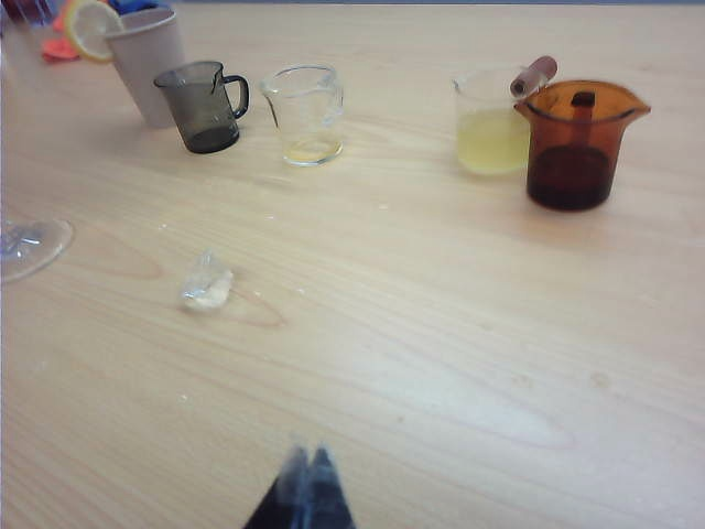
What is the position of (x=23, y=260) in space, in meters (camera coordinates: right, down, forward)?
(-0.237, -0.002, 0.355)

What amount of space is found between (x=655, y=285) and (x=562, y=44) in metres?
0.367

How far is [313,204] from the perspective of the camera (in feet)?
1.178

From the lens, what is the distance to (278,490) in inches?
7.94

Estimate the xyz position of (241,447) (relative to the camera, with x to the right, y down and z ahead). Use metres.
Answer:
(-0.051, 0.080, 0.219)

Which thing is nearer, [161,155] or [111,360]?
[111,360]

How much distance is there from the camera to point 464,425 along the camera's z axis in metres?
0.211

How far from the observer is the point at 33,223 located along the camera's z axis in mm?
396

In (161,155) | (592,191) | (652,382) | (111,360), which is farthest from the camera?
(161,155)

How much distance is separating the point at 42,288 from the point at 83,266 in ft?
0.090

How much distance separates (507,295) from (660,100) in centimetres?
26.0

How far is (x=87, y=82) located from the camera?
25.97 inches

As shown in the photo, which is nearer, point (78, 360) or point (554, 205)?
point (78, 360)

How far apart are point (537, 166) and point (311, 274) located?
153 millimetres

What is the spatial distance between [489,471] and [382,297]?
0.360 feet

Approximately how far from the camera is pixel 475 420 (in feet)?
0.695

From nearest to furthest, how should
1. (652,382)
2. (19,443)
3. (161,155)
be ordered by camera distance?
(652,382), (19,443), (161,155)

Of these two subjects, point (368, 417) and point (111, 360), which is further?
point (111, 360)

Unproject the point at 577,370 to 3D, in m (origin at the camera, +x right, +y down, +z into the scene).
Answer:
(0.097, 0.048, 0.223)

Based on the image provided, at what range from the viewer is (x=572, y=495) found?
0.602ft

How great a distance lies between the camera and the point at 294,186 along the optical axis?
0.382 meters

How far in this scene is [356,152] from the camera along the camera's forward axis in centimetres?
41.0

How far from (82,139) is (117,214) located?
18.0 centimetres
